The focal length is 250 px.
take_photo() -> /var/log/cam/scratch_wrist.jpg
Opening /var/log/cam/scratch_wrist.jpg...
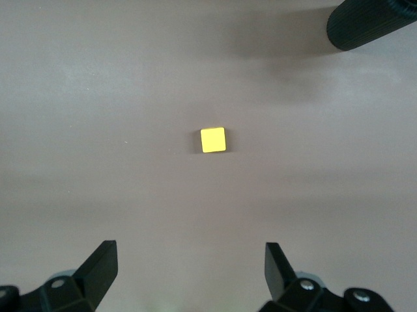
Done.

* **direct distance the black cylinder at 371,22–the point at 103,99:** 54 cm.
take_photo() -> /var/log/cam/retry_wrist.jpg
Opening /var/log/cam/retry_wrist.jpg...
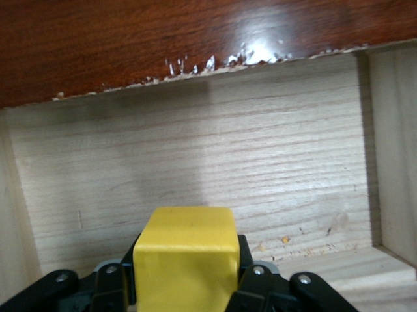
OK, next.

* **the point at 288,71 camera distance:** 21 cm.
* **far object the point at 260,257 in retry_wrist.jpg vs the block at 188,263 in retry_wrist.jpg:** The point at 260,257 in retry_wrist.jpg.
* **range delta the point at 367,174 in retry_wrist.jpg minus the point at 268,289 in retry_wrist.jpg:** 11 cm.
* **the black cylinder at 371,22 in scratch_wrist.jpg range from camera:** 41 cm.
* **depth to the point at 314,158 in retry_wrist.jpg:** 21 cm.
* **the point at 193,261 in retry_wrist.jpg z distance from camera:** 12 cm.
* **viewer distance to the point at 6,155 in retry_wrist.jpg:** 20 cm.
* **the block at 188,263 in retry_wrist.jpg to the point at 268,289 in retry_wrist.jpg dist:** 4 cm.
